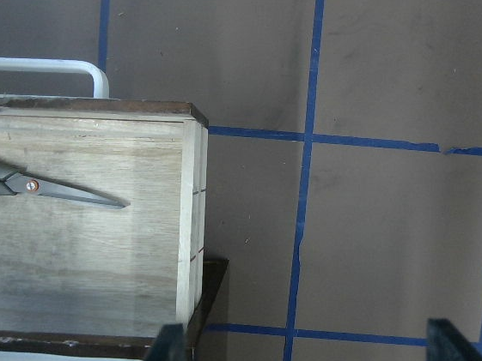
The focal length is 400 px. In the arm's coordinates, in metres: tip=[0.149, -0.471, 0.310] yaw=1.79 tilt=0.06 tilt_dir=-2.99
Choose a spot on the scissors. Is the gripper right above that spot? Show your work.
Scissors: at (12, 183)
Going straight down, the gripper lands at: (285, 223)
Offset right in the picture ≈ -0.238 m
Offset up in the picture ≈ 0.057 m
Picture right, in the arm's axes = (cos(yaw), sin(yaw)) = (cos(1.79), sin(1.79)) = (-0.217, 0.976)
Picture up, in the arm's axes = (-sin(yaw), cos(yaw)) = (-0.976, -0.217)
Move = offset right × picture right + offset up × picture up = -0.238 × (-0.217, 0.976) + 0.057 × (-0.976, -0.217) = (-0.004, -0.245) m
Goal = tip + move = (0.149, -0.471) + (-0.004, -0.245) = (0.145, -0.716) m
Distance to move = √((-0.004)² + (-0.245)²) = 0.245 m
Lined up (within 0.02 m)? 0.245 ≥ 0.02, so no
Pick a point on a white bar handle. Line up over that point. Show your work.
White bar handle: at (5, 63)
Going straight down, the gripper lands at: (285, 223)
Offset right in the picture ≈ -0.221 m
Offset up in the picture ≈ 0.153 m
Picture right, in the arm's axes = (cos(yaw), sin(yaw)) = (cos(1.79), sin(1.79)) = (-0.217, 0.976)
Picture up, in the arm's axes = (-sin(yaw), cos(yaw)) = (-0.976, -0.217)
Move = offset right × picture right + offset up × picture up = -0.221 × (-0.217, 0.976) + 0.153 × (-0.976, -0.217) = (-0.101, -0.249) m
Goal = tip + move = (0.149, -0.471) + (-0.101, -0.249) = (0.048, -0.720) m
Distance to move = √((-0.101)² + (-0.249)²) = 0.269 m
Already lined up (within 0.02 m)? 0.269 ≥ 0.02, so no
